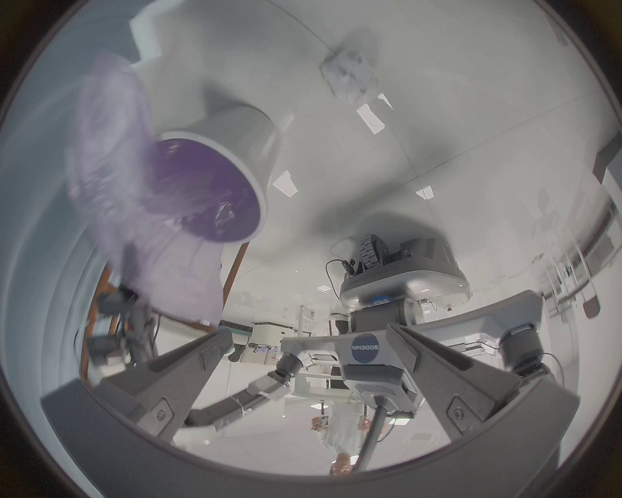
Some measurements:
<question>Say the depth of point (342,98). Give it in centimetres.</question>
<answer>26.5 cm</answer>
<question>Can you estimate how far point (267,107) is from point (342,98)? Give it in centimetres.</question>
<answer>16.2 cm</answer>
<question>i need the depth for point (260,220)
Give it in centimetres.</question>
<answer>26.8 cm</answer>
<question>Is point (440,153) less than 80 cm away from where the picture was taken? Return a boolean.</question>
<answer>true</answer>
